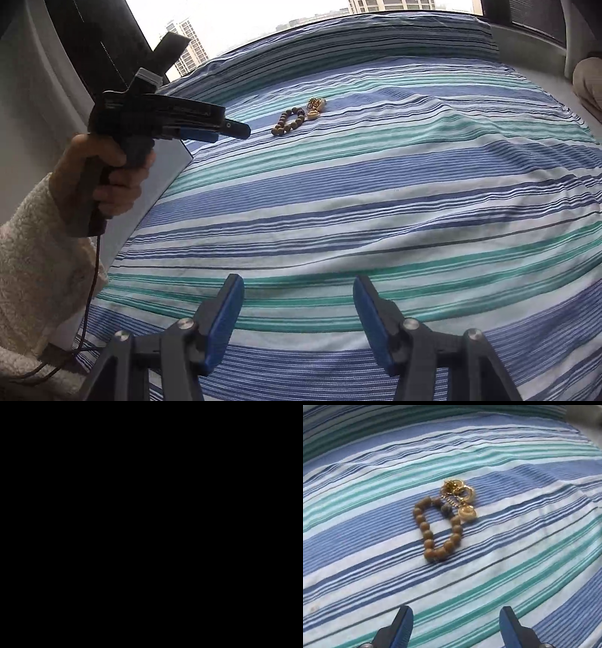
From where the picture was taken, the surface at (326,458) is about 27.2cm away.
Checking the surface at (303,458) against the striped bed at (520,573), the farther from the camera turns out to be the surface at (303,458).
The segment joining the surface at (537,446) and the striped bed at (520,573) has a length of 27.2cm.
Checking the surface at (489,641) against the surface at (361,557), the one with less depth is the surface at (489,641).
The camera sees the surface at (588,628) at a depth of 15.0cm.
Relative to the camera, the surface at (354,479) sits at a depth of 24.0cm.
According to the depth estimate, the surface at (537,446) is 33.1cm from the camera.
